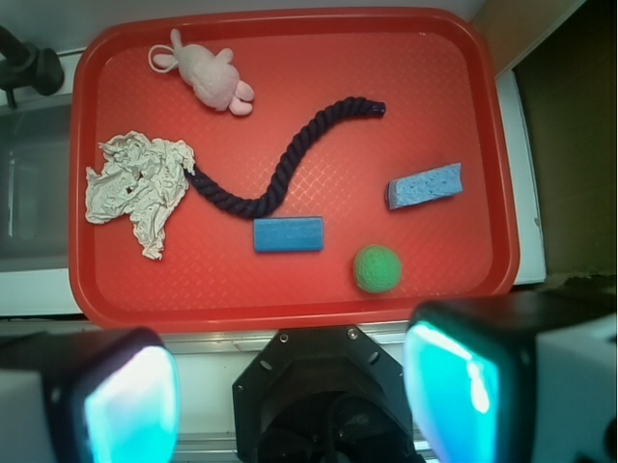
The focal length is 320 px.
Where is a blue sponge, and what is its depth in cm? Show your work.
Location: (425, 186)
Edges: (386, 196), (460, 177)
Size in pixels = √((460 - 386)² + (196 - 177)²) = 76 px
Actual size ≈ 6.9 cm
Depth = focal length × actual size / size in pixels = 320 × 6.9 / 76 = 29.1 cm
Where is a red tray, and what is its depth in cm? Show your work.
Location: (291, 307)
Edges: (70, 178), (506, 159)
Size in pixels = √((506 - 70)² + (178 - 159)²) = 436 px
Actual size ≈ 41.1 cm
Depth = focal length × actual size / size in pixels = 320 × 41.1 / 436 = 30.2 cm
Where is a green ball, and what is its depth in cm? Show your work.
Location: (377, 269)
Edges: (353, 269), (401, 269)
Size in pixels = 401 - 353 = 48 px
Actual size ≈ 3.9 cm
Depth = focal length × actual size / size in pixels = 320 × 3.9 / 48 = 26.0 cm
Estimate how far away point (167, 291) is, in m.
0.290
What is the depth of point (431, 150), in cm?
30.6
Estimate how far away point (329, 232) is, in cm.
29.7
